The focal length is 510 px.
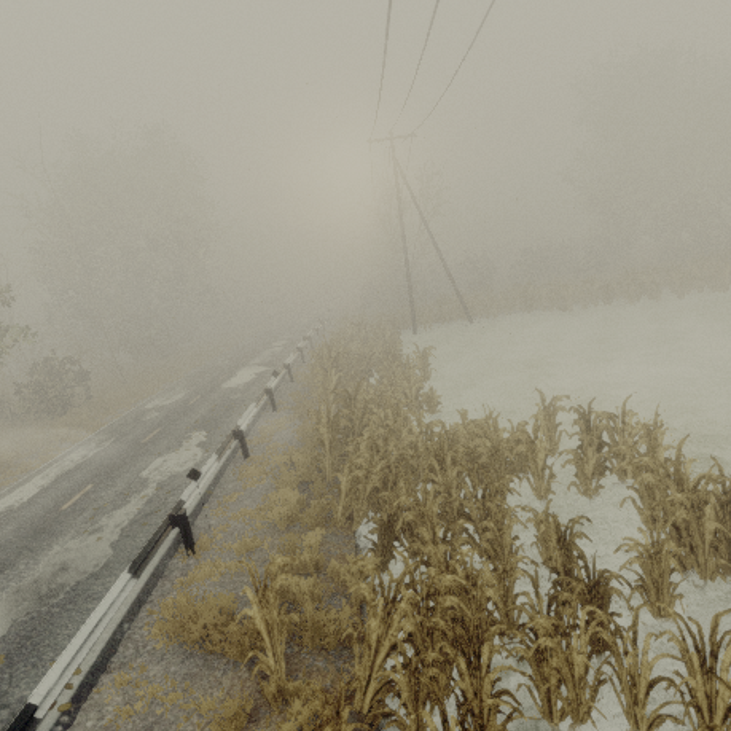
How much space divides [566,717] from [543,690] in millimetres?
464

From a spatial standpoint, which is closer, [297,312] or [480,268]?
[480,268]

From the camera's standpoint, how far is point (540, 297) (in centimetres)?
3178

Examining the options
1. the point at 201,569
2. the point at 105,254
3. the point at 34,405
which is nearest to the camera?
the point at 201,569

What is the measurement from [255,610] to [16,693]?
3.71m

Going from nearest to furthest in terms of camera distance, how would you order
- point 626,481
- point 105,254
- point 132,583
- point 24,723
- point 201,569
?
point 24,723
point 132,583
point 201,569
point 626,481
point 105,254

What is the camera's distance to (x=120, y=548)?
10.3m

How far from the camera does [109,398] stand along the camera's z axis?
28.2 meters

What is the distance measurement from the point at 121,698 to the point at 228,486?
6.54 metres

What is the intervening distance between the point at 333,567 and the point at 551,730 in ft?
13.0

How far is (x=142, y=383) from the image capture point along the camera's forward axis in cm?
3259

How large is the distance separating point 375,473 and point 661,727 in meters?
5.38

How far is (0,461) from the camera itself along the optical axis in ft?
64.0

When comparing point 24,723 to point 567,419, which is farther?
point 567,419

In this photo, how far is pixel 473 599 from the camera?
6148 millimetres

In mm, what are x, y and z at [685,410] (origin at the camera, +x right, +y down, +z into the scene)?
(8474, 1184, 13283)

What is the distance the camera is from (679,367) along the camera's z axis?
55.4 ft

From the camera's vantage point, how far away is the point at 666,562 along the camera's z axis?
19.9 feet

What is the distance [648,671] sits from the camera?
187 inches

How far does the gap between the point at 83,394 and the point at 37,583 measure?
86.3 feet

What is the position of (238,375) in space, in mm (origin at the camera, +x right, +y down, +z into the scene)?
(-7030, 538, 28363)

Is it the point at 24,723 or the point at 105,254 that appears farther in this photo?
the point at 105,254
